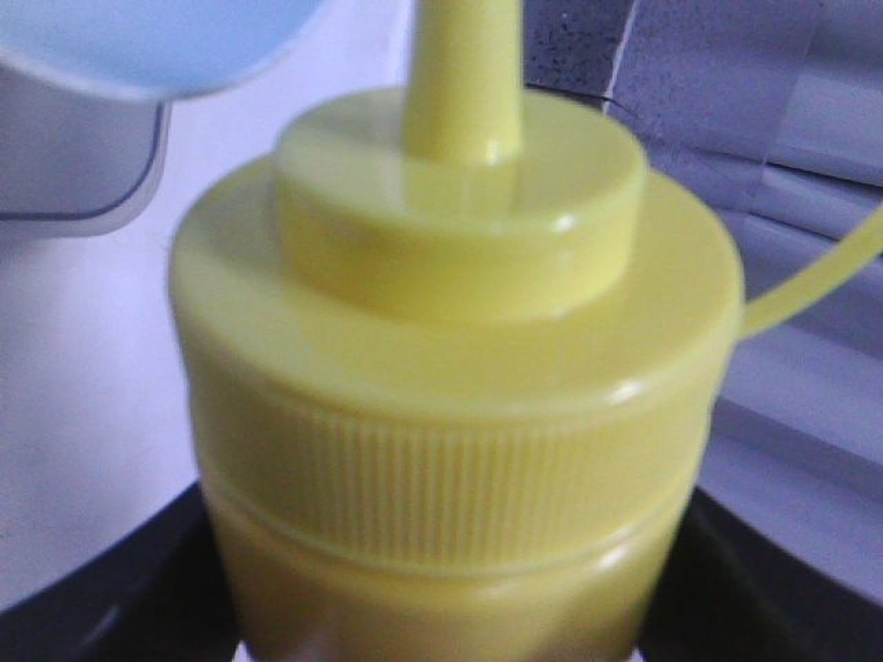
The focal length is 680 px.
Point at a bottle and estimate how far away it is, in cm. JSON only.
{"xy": [458, 320], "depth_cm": 6.2}
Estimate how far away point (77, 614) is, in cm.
6.8
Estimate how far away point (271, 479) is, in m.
0.07
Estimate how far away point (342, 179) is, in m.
0.06
